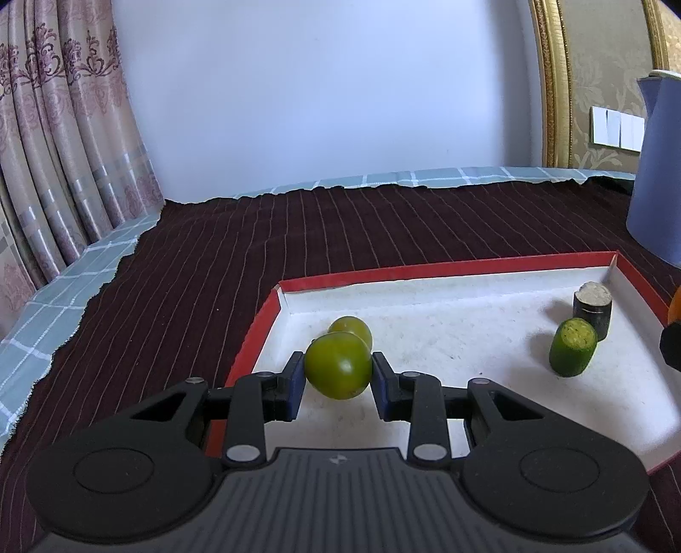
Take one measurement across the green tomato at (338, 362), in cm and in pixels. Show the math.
Actual size ≈ 3.1 cm
Edges: (338, 331), (338, 400)
Size in the image = 400 − 331 = 69 px
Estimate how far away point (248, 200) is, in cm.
55.4
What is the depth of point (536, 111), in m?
0.551
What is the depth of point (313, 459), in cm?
5.8
